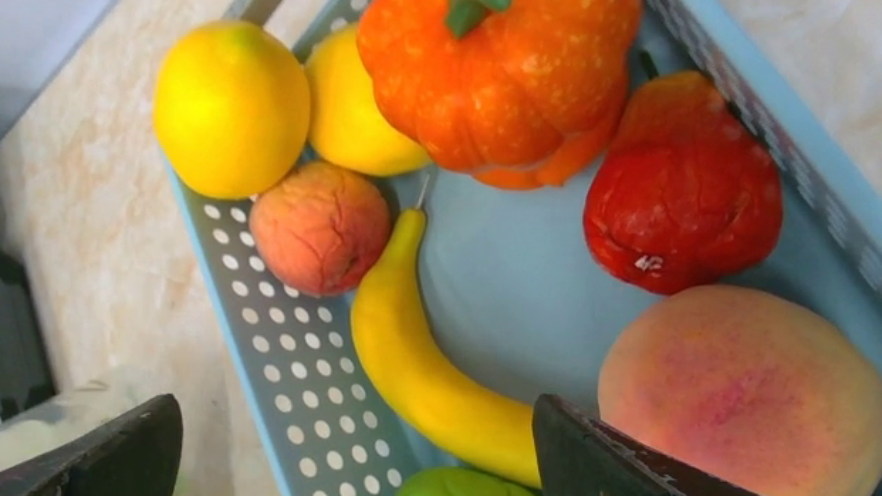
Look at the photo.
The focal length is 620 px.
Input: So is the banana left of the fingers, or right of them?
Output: right
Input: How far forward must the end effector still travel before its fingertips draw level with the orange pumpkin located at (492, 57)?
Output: 77 mm
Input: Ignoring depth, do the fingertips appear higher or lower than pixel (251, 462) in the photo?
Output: higher
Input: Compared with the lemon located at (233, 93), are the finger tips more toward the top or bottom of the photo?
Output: bottom
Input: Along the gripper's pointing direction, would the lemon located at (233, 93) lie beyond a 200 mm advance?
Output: no
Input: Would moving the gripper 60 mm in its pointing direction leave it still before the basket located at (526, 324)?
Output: yes
